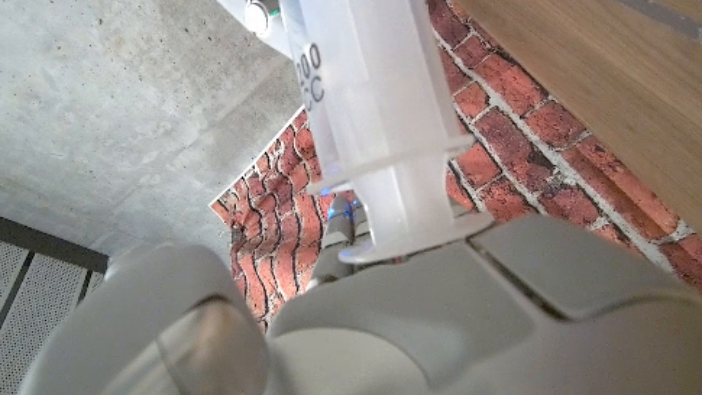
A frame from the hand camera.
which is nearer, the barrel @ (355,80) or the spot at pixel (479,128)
The barrel @ (355,80)
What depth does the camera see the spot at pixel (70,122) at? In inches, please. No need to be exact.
33 inches
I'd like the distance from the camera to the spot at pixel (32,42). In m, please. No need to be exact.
0.68 metres
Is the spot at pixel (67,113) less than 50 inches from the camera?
Yes
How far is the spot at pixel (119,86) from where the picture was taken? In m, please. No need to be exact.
0.81 metres
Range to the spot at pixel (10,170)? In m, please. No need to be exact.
0.89 metres
